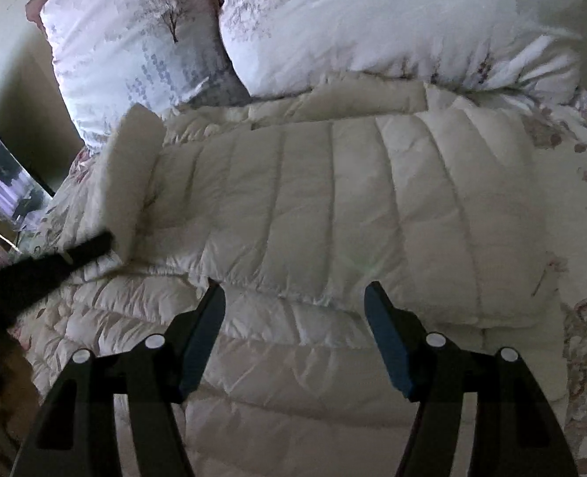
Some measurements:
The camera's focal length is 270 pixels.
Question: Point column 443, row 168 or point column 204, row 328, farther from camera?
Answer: point column 443, row 168

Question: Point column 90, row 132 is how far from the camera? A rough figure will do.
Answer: 395mm

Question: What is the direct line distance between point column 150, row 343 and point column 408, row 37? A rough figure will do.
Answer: 314mm

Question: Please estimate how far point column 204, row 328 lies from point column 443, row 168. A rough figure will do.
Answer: 176mm

